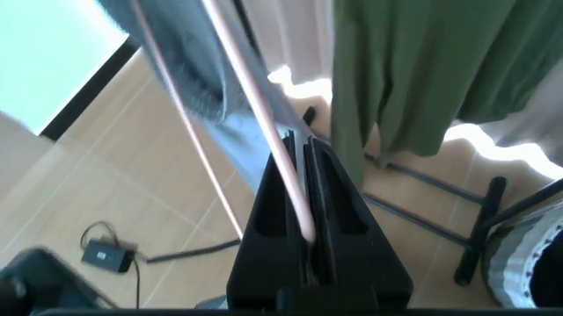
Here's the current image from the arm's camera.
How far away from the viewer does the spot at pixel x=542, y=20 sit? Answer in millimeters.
That's 409 mm.
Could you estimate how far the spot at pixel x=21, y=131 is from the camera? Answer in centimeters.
That's 163.5 cm.
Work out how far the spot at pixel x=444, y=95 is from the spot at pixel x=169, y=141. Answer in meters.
Around 1.170 m, point to point.
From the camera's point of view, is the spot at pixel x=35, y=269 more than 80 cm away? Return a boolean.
False
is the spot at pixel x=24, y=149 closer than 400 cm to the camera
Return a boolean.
True
